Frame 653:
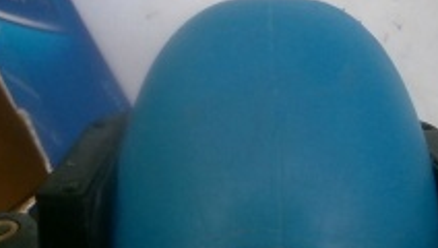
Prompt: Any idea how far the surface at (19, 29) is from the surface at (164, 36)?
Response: 133 mm

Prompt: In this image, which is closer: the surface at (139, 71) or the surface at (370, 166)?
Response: the surface at (370, 166)

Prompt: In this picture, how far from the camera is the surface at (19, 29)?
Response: 263 mm

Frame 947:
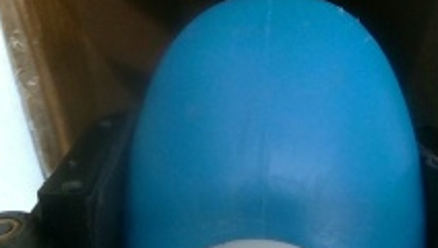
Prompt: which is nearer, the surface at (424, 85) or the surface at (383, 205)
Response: the surface at (383, 205)

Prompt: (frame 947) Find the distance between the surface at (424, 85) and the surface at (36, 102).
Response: 107 mm

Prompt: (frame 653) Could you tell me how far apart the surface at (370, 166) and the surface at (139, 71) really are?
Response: 325 mm

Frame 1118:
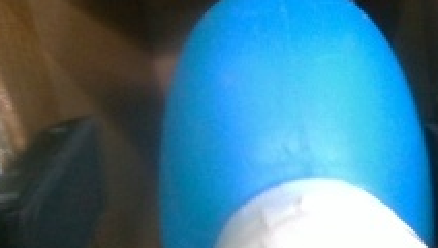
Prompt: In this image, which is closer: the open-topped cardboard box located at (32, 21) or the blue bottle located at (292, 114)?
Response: the blue bottle

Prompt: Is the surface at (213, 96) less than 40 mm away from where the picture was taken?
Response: no

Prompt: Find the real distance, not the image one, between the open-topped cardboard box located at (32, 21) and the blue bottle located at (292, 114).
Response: 66 mm

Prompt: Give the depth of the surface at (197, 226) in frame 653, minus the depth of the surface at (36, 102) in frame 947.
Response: -23 mm

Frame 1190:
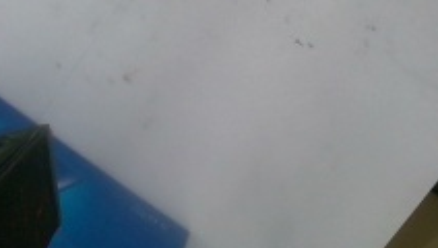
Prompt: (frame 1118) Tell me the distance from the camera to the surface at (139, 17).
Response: 227 mm

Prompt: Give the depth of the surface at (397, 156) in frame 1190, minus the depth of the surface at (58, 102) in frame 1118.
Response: 270 mm

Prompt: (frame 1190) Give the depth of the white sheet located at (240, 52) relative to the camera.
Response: 365 mm

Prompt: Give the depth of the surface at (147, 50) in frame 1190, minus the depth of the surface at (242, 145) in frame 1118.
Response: 288 mm

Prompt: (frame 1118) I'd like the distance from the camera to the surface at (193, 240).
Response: 76 mm

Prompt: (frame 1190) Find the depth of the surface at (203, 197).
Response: 376 mm

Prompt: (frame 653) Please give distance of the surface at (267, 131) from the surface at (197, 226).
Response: 19 mm

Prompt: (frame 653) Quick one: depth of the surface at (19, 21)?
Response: 268 mm

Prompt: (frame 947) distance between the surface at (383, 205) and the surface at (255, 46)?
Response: 35 mm

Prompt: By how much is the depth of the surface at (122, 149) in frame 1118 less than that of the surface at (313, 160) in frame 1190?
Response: 219 mm

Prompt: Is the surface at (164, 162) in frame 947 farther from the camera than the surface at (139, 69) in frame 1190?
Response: no

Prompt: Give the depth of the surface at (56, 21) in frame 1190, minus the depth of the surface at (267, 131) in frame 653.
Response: 288 mm

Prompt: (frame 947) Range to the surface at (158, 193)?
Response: 78 mm

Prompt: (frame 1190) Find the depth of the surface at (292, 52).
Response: 365 mm

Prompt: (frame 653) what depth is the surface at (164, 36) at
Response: 373 mm

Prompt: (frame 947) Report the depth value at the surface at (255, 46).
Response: 83 mm

